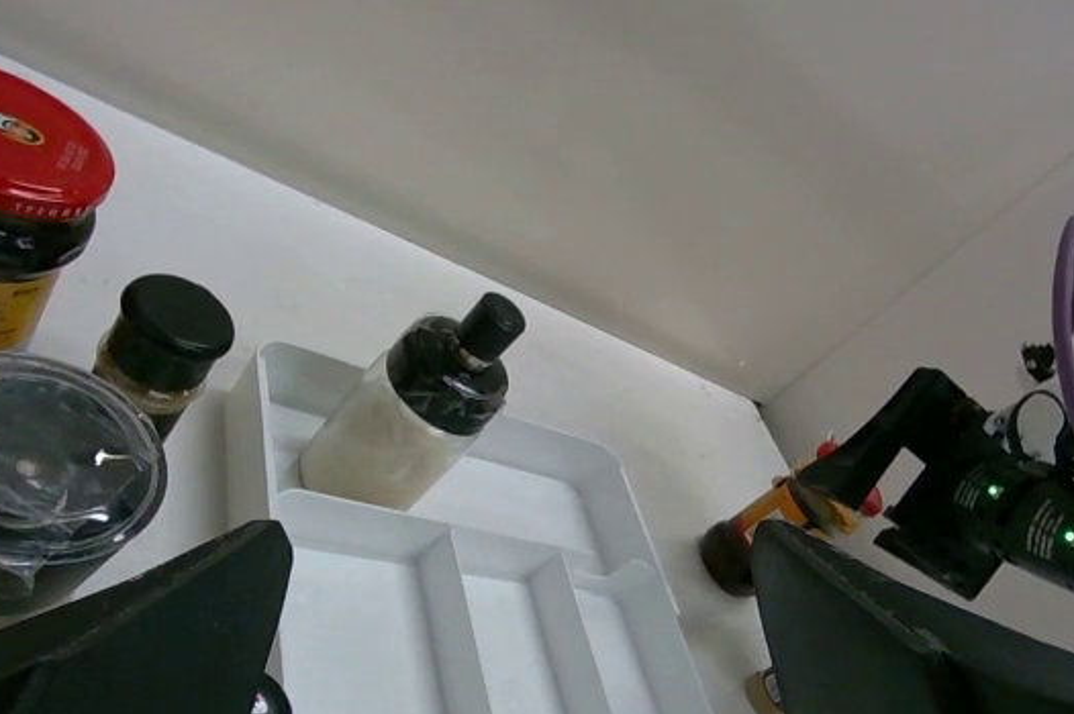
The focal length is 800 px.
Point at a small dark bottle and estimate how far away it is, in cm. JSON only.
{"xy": [174, 331], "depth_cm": 28.2}
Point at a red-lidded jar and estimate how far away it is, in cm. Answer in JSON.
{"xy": [7, 172], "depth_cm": 23.6}
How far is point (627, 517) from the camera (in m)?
0.543
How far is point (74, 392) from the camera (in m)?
0.209
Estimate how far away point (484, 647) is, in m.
0.428
